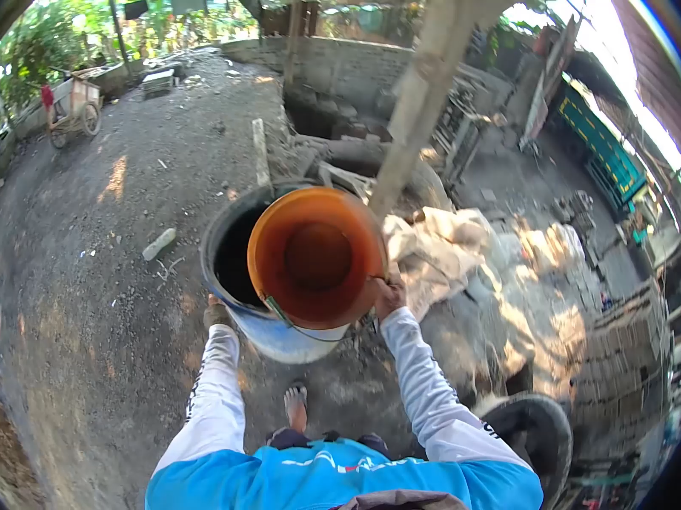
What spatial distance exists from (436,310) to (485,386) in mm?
735

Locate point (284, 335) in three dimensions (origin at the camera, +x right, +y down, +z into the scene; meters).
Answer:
(-0.180, 0.264, 0.816)

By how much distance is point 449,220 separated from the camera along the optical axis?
1.892 meters

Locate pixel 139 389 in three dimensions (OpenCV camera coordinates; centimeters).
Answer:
(-115.0, 79.5, 103.6)

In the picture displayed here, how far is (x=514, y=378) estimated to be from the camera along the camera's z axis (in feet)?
6.676

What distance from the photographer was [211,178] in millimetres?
1906

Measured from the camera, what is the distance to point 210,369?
0.451 meters

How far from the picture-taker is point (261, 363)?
125.1cm

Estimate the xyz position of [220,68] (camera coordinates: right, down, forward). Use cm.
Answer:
(-185.5, -304.0, 309.2)

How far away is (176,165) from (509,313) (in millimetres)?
3583

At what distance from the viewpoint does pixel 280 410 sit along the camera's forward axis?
113.6 cm

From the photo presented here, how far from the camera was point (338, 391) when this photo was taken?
1.271m

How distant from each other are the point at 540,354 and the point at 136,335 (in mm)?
3726

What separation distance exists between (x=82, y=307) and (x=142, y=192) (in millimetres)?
1087

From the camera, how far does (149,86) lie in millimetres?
2495

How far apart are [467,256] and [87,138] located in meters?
3.938

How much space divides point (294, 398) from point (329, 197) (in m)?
1.061

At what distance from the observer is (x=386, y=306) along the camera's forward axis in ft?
1.612
